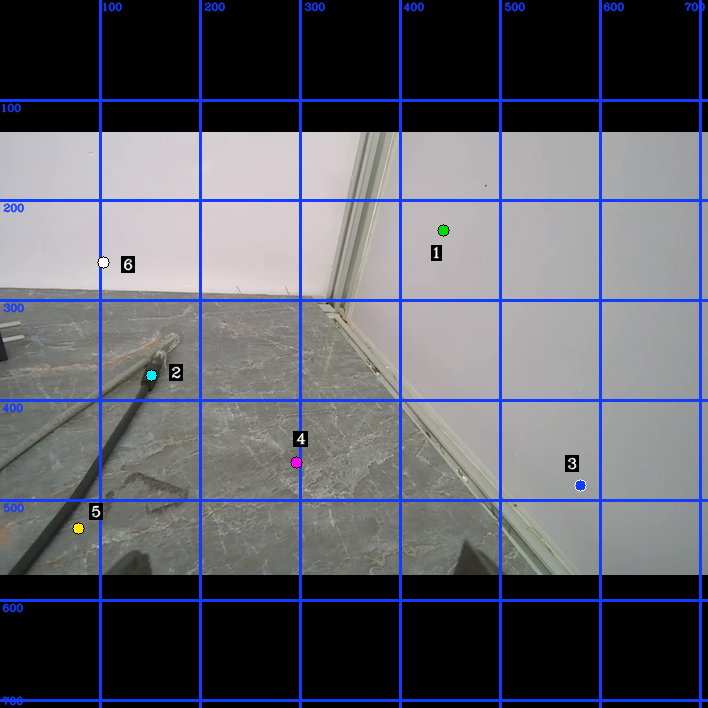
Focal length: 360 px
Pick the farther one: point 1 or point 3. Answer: point 1
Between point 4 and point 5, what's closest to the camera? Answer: point 5
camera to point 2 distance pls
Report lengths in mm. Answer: 282 mm
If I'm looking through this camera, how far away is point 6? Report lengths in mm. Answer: 404 mm
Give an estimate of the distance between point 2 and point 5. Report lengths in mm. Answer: 129 mm
